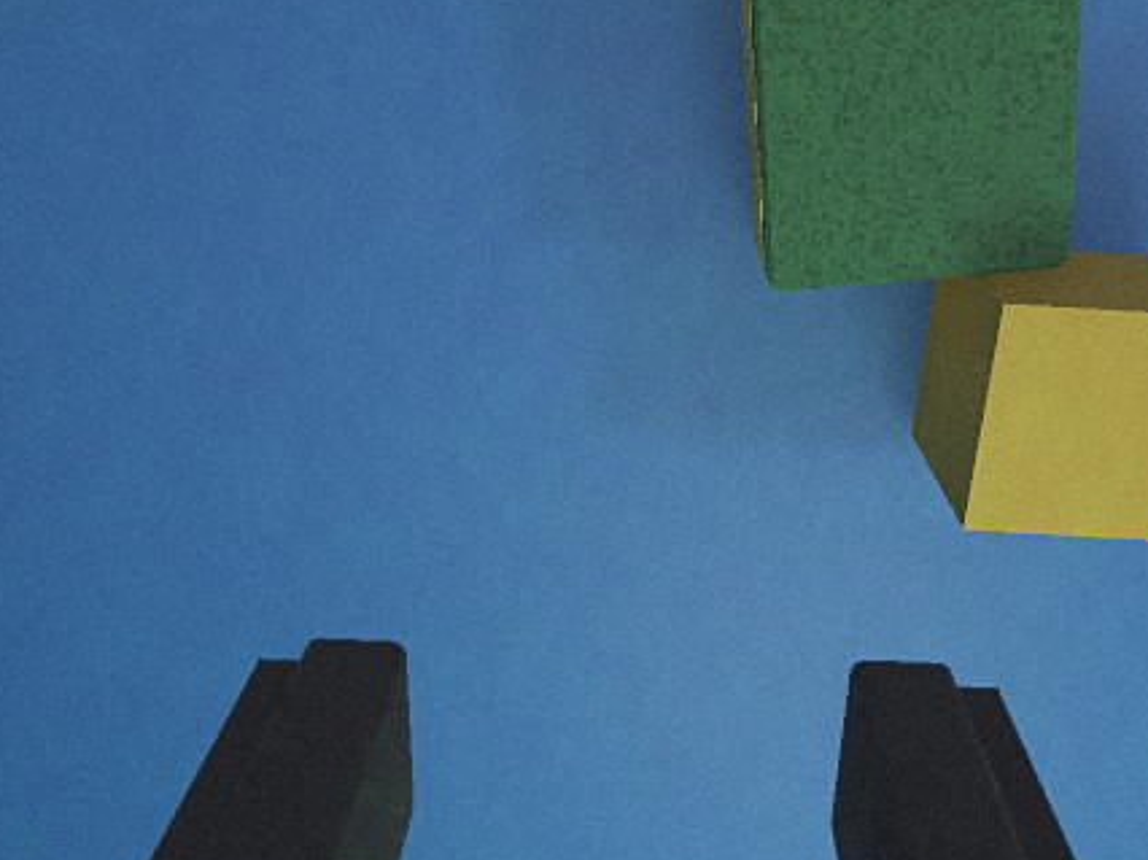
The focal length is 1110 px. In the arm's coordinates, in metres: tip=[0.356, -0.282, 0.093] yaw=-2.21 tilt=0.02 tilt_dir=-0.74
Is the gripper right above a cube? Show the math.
Cube: pixel (1079, 397)
Going straight down, the gripper lands at: (640, 274)
Offset right in the picture ~ 0.089 m
Offset up in the picture ~ -0.009 m
Picture right, in the arm's axes = (cos(yaw), sin(yaw)) = (cos(-2.21), sin(-2.21)) = (-0.597, -0.803)
Picture up, in the arm's axes = (-sin(yaw), cos(yaw)) = (0.803, -0.597)
Move = offset right * picture right + offset up * picture up = 0.089 * (-0.597, -0.803) + (-0.009) * (0.803, -0.597) = (-0.060, -0.066) m
New position = tip + move = (0.356, -0.282) + (-0.060, -0.066) = (0.296, -0.348) m
Distance to move = sqrt((-0.060)**2 + (-0.066)**2) = 0.089 m
Lined up (within 0.02 m)? 0.089 >= 0.02, so no
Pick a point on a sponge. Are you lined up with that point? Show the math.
Sponge: pixel (912, 14)
Going straight down, the gripper lands at: (640, 274)
Offset right in the picture ~ 0.051 m
Offset up in the picture ~ 0.063 m
Picture right, in the arm's axes = (cos(yaw), sin(yaw)) = (cos(-2.21), sin(-2.21)) = (-0.597, -0.803)
Picture up, in the arm's axes = (-sin(yaw), cos(yaw)) = (0.803, -0.597)
Move = offset right * picture right + offset up * picture up = 0.051 * (-0.597, -0.803) + 0.063 * (0.803, -0.597) = (0.020, -0.079) m
New position = tip + move = (0.356, -0.282) + (0.020, -0.079) = (0.376, -0.361) m
Distance to move = sqrt(0.020**2 + (-0.079)**2) = 0.081 m
Lined up (within 0.02 m)? 0.081 >= 0.02, so no
